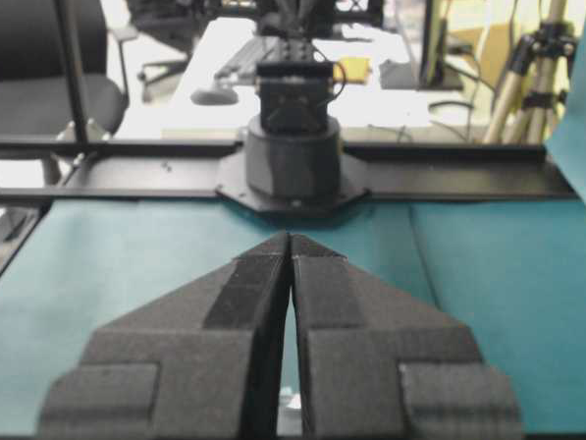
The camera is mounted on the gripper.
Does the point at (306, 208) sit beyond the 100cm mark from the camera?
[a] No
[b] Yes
a
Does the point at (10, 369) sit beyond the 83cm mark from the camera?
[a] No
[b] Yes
a
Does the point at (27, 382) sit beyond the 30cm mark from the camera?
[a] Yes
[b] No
a
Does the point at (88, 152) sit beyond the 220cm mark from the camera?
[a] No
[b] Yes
a
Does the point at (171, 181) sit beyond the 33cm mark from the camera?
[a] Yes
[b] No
a
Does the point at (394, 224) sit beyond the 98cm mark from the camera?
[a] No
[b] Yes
a
